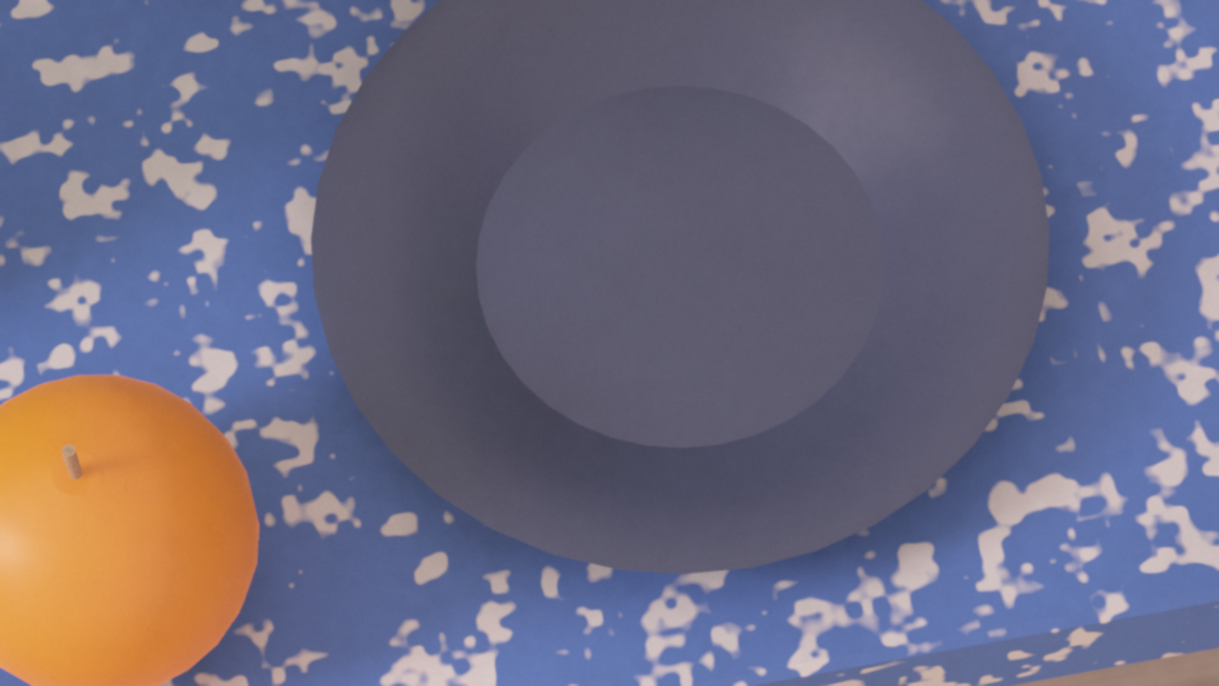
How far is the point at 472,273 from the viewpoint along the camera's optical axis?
846 millimetres

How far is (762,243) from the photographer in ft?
2.783

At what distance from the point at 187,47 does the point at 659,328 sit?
0.123 meters

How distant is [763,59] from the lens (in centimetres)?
86.3

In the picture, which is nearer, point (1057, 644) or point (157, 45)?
point (1057, 644)

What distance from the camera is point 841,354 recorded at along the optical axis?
2.744 ft

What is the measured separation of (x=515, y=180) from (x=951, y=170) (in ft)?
0.299

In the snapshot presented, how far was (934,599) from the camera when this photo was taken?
32.13 inches

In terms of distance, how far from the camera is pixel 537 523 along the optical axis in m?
0.808

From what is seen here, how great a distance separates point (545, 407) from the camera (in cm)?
83.2

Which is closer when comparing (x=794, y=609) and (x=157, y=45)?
(x=794, y=609)

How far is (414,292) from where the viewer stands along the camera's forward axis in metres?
0.837

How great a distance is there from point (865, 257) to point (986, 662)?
0.088 m

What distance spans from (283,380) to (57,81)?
0.088 m

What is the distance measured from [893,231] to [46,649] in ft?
0.653

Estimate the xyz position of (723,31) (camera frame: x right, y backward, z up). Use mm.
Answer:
(24, -864, 66)

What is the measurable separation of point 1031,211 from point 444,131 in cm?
12.3

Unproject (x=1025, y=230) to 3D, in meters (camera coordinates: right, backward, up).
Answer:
(0.085, -0.835, 0.023)

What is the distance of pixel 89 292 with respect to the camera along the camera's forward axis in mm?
851

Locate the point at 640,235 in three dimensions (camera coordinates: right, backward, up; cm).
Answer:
(0.6, -85.0, 2.2)
